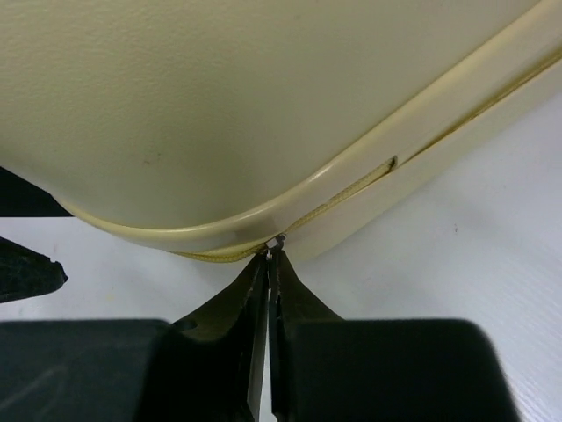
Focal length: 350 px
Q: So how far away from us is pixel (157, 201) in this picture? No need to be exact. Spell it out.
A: nine centimetres
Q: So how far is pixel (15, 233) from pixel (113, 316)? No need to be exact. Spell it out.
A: fourteen centimetres
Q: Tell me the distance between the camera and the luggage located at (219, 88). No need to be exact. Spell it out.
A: seven centimetres
